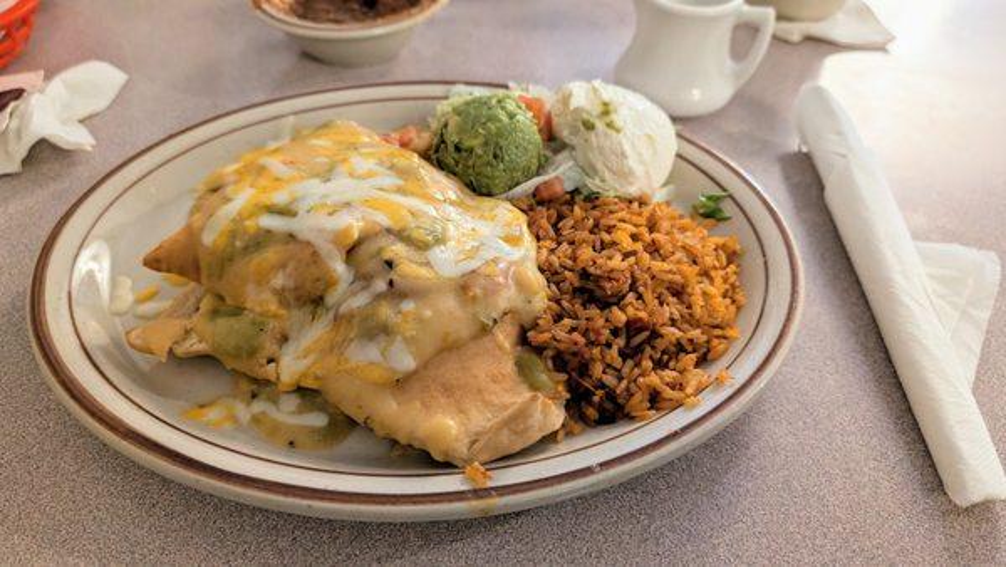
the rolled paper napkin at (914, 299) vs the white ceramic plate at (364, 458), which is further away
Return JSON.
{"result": "rolled paper napkin"}

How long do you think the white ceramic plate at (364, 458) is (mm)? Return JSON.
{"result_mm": 277}

